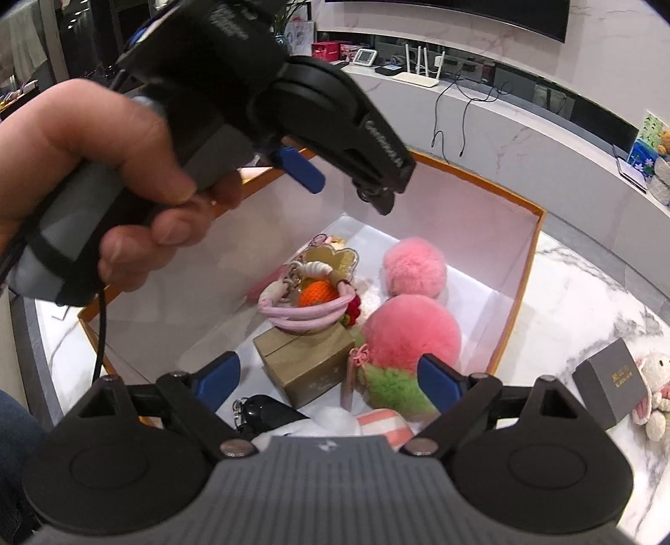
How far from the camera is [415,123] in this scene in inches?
49.29

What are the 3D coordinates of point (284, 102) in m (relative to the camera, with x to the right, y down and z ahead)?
(-0.018, -0.070, 0.108)

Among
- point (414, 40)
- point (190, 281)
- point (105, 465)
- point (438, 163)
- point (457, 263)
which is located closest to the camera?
point (105, 465)

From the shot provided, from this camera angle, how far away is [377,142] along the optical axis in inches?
4.94

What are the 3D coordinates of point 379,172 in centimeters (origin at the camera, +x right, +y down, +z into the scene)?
(2.4, -5.3, 14.6)

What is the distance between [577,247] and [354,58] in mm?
1461

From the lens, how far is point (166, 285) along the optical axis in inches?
8.58

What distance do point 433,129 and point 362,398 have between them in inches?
51.42

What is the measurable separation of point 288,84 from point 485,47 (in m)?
1.489

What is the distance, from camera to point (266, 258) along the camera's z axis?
30.3 cm

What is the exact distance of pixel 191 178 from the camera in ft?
0.392

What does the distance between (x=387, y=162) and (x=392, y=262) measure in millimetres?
166

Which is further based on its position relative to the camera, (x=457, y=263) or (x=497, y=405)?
(x=457, y=263)

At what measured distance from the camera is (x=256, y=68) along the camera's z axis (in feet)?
0.302

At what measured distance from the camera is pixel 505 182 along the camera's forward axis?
1.135 meters

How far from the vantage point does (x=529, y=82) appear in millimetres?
971

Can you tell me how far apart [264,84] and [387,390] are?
0.657ft

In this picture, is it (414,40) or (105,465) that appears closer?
(105,465)

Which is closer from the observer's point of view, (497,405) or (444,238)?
(497,405)

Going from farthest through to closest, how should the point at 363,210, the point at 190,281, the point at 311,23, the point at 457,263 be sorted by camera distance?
1. the point at 311,23
2. the point at 363,210
3. the point at 457,263
4. the point at 190,281

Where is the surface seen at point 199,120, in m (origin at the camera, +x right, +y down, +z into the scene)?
(-0.052, -0.064, 0.105)

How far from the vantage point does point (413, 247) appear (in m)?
0.288

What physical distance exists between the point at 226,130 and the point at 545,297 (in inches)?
14.23
